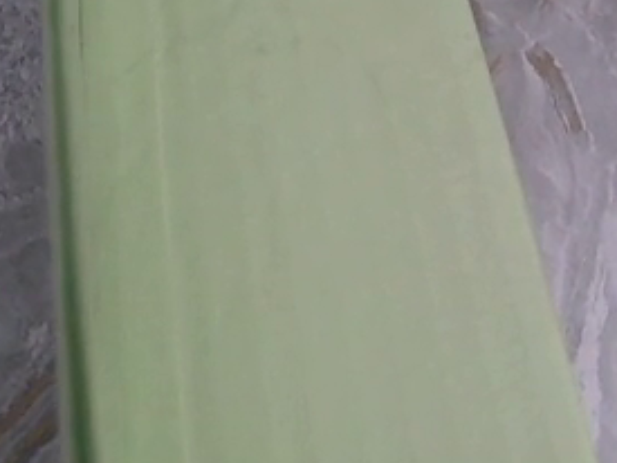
What's the range from the camera to pixel (x=194, y=295)?
A: 4.4 cm
B: 7.2 cm
B
Judging from the image, how far is pixel (x=171, y=237) from pixel (x=194, y=295)? (in cm)
0.6 cm.
What is the distance between pixel (x=227, y=311) and pixel (x=337, y=322), measured point to point? (in cm)
0.9 cm.
i need the depth for pixel (x=171, y=237)
A: 4.1 cm
B: 2.2 cm
C: 13.4 cm
D: 7.4 cm
D
